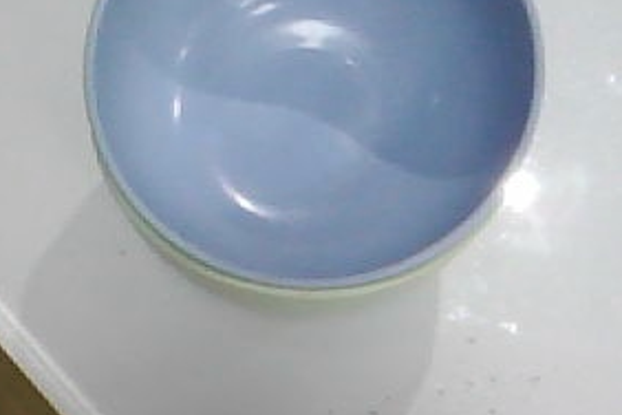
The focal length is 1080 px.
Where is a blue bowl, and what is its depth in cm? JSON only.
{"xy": [312, 51], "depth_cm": 37.8}
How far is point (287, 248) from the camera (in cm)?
35.8
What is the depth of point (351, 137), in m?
0.373
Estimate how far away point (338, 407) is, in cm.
35.6
